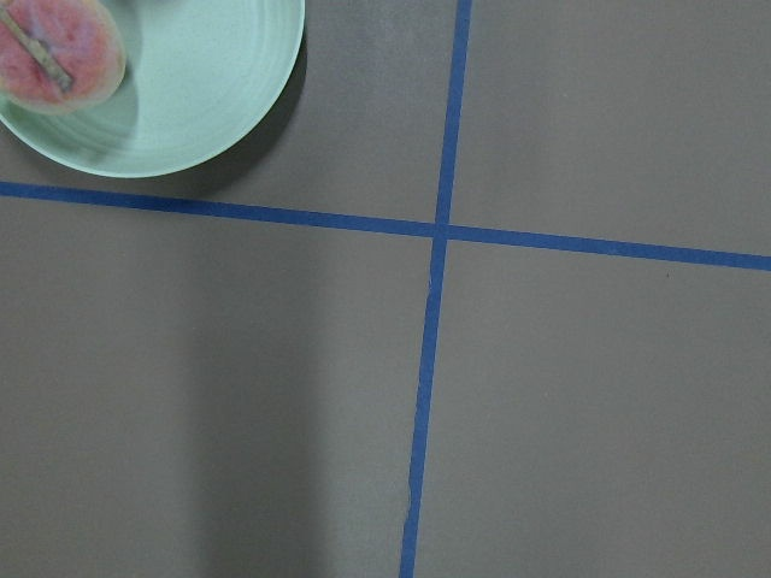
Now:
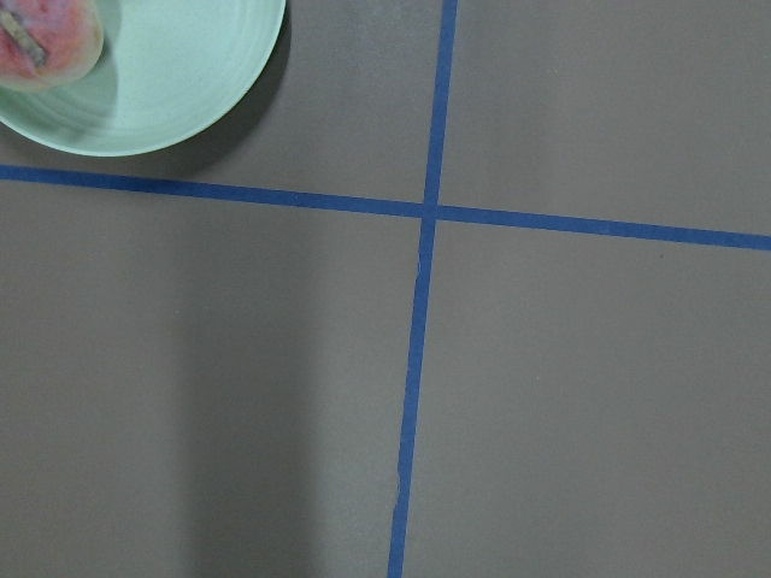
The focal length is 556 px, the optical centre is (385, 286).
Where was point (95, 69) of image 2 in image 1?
[117, 92]
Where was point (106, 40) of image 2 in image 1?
[128, 65]
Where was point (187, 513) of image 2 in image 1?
[202, 525]
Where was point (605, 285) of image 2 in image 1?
[611, 304]
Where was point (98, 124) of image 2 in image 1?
[118, 146]
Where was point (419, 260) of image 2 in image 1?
[431, 279]
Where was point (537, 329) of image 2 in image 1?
[545, 346]
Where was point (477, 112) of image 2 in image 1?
[488, 135]
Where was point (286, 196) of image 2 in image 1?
[301, 216]
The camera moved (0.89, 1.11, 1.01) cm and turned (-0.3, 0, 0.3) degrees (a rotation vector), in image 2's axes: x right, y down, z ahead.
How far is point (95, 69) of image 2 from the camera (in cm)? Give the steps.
Match in image 1: (117, 92)
Lens distortion: small
Without the rotation = (117, 92) rotated by (0.3, 0, -0.3) degrees = (115, 90)
Parallax in y = 90 - 69 = 21 px
Pixels from centre = 90 - 286 = -196 px
Depth = (focal length × move down - pixels from centre × move ahead) / parallax = (556 × 1.11 - (-196) × 1.01) / 21 = (617.16 - (-197.96)) / 21 = 815.12 / 21 = 38.8 cm
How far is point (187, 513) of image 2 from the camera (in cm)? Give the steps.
Match in image 1: (202, 525)
Lens distortion: small
Without the rotation = (202, 525) rotated by (0.3, 0, -0.3) degrees = (204, 523)
Parallax in x = 204 - 187 = 17 px
Pixels from centre = 204 - 385 = -181 px
Depth = (focal length × move right - pixels from centre × move ahead) / parallax = (556 × 0.89 - (-181) × 1.01) / 17 = (494.84 - (-182.81)) / 17 = 677.65 / 17 = 39.9 cm
